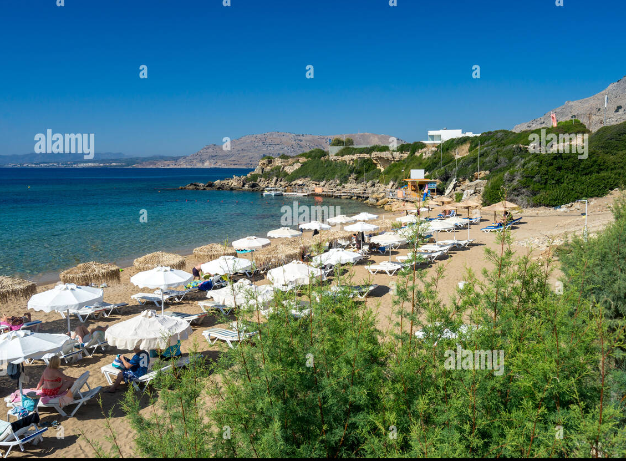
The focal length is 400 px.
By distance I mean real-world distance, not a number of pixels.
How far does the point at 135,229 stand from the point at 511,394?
33443 mm

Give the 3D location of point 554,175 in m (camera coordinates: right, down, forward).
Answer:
(19.61, -4.43, 32.62)

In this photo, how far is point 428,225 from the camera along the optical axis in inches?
173

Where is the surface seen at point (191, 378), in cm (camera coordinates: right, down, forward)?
(-106, 129, 343)

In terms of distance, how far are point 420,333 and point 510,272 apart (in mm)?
1512

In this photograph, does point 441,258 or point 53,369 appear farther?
point 441,258

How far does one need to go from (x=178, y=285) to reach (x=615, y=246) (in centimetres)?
952

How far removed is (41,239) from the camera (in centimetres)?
2689

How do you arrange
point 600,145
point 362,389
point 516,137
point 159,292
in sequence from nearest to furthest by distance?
point 362,389 < point 159,292 < point 600,145 < point 516,137

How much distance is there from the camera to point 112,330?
26.0 ft

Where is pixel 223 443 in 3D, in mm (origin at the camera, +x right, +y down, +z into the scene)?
(-687, 1638, 3013)

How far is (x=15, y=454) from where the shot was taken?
19.5 feet

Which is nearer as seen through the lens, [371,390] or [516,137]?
[371,390]

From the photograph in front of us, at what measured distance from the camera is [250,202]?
57.7 meters

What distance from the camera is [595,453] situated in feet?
8.07

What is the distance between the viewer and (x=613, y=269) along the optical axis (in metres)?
6.12

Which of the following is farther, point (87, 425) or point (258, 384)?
point (87, 425)

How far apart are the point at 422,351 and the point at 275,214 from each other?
133 feet

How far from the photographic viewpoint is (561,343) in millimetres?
3171

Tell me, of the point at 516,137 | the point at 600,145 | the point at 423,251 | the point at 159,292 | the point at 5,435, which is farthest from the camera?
the point at 516,137

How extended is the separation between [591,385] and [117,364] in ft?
26.3

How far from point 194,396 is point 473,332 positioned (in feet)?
8.24

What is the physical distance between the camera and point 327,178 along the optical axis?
74.7m
